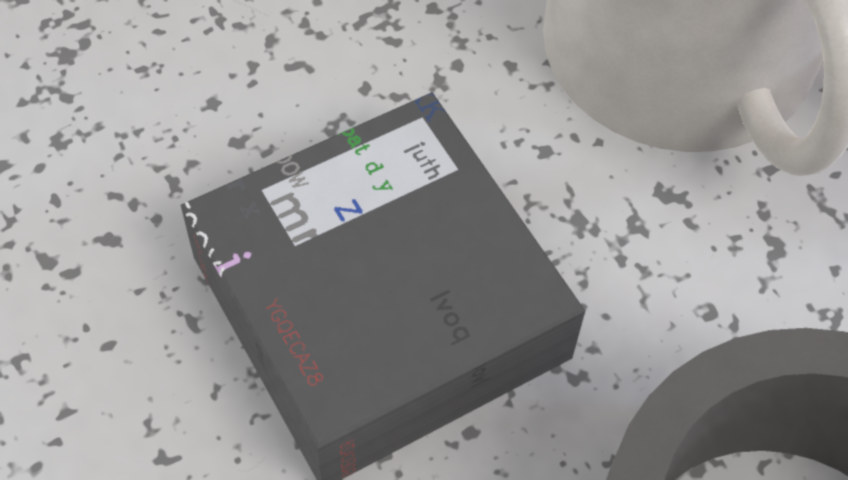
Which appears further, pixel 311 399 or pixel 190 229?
pixel 190 229

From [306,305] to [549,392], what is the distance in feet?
0.230

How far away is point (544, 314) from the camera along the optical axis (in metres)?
0.336

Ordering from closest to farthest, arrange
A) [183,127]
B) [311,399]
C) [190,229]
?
1. [311,399]
2. [190,229]
3. [183,127]

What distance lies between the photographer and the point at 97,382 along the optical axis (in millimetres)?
356

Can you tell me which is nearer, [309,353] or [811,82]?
[309,353]

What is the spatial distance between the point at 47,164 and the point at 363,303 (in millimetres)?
114

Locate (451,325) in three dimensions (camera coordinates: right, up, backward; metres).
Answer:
(0.007, -0.021, -0.334)

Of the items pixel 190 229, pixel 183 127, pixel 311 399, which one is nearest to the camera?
pixel 311 399

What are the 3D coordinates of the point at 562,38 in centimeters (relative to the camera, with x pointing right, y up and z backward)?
(4.0, 5.8, -39.4)

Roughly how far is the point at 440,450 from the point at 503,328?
1.53 inches

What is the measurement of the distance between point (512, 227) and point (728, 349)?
0.217 ft

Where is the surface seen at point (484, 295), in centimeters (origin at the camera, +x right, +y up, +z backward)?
(1.5, -1.4, -33.8)

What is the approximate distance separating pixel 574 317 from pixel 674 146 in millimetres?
83

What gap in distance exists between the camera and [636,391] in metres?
0.358

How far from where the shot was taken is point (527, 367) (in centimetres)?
34.8

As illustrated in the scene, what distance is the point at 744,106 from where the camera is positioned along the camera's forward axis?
1.228 ft

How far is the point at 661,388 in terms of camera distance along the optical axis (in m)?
0.306

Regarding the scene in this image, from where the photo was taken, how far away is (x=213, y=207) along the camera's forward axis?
1.145 ft

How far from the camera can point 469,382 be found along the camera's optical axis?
0.335 meters

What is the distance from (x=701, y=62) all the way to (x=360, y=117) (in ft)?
0.332

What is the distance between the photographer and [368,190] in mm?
353
